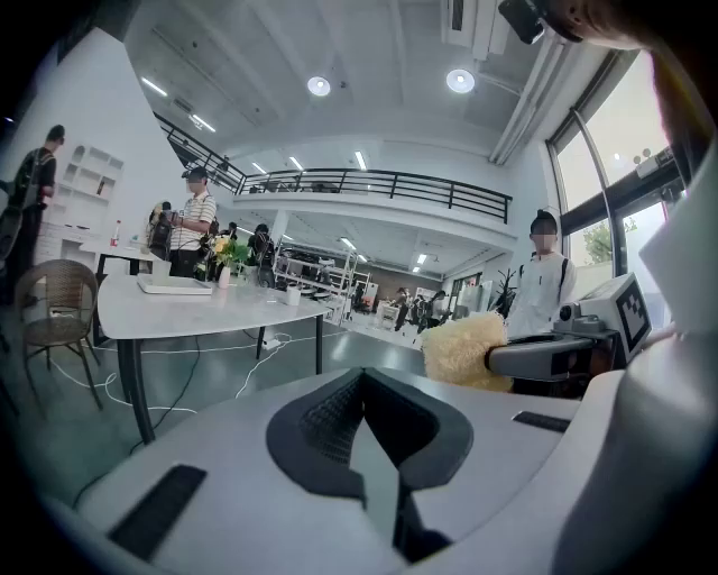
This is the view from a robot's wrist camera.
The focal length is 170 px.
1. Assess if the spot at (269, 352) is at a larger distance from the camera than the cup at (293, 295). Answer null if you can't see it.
yes
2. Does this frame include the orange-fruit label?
no
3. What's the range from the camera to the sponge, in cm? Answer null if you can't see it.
14 centimeters
